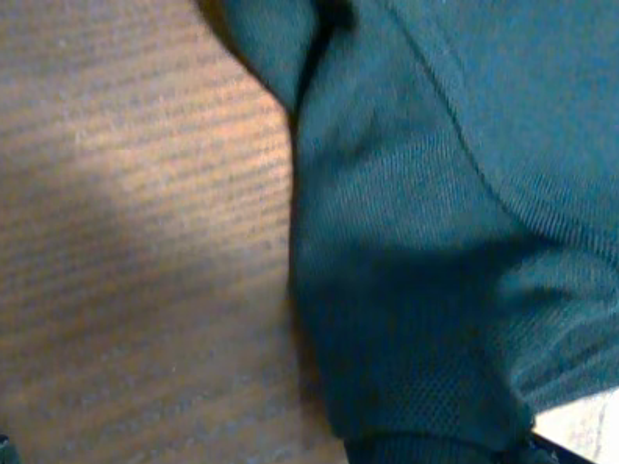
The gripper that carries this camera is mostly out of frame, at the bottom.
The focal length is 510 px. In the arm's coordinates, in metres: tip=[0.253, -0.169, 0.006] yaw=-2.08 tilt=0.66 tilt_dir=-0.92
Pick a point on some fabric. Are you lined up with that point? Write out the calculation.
Fabric: pixel (529, 132)
Going straight down, the gripper lands at: (234, 445)
Error right in the image ≈ 0.077 m
Error up in the image ≈ 0.080 m
Image right, in the arm's axes = (cos(yaw), sin(yaw)) = (cos(-2.08), sin(-2.08)) = (-0.487, -0.873)
Image up, in the arm's axes = (-sin(yaw), cos(yaw)) = (0.873, -0.487)
Move = error right * image right + error up * image up = 0.077 * (-0.487, -0.873) + 0.080 * (0.873, -0.487) = (0.032, -0.106) m
New position = tip + move = (0.253, -0.169) + (0.032, -0.106) = (0.285, -0.275) m
Length of the move = sqrt(0.032^2 + (-0.106)^2) = 0.111 m
Lined up (within 0.02 m)? 0.111 >= 0.02, so no
